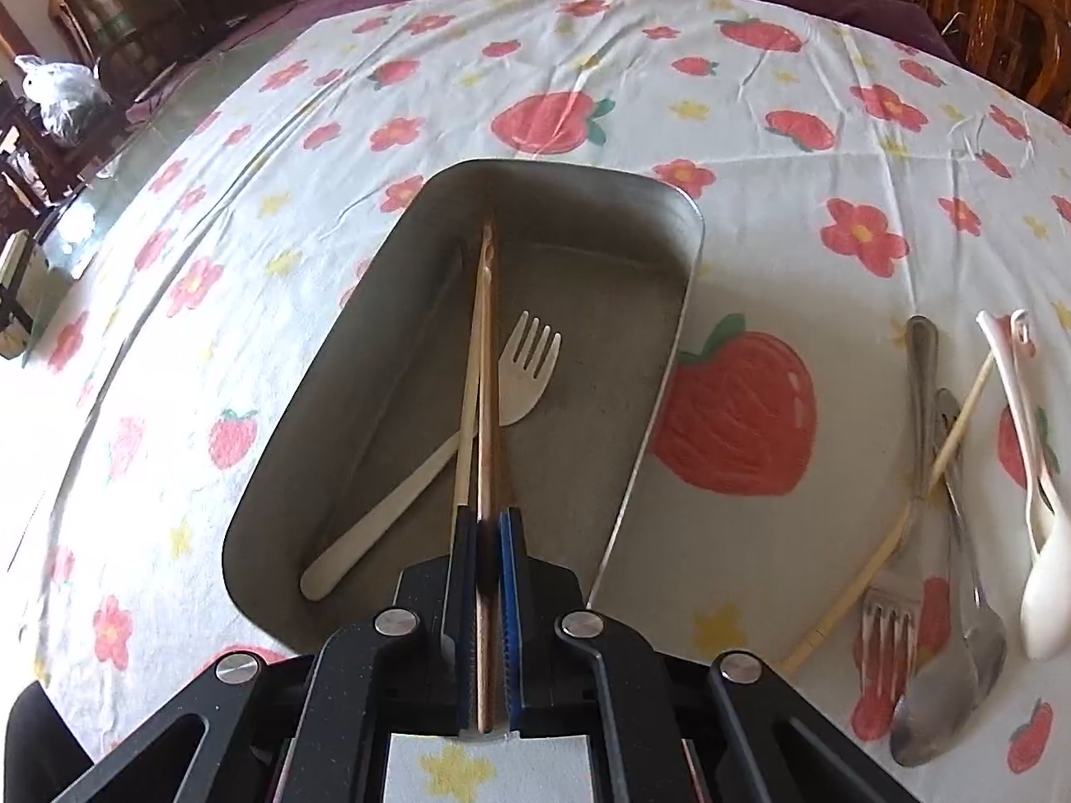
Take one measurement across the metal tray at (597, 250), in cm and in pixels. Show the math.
True span: about 13.0 cm
Edge pixels: (323, 344), (631, 486)
Apparent span = sqrt((631 - 323)^2 + (486 - 344)^2) = 339 px
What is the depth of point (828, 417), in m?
0.177
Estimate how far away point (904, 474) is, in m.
0.157
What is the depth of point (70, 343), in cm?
34.9
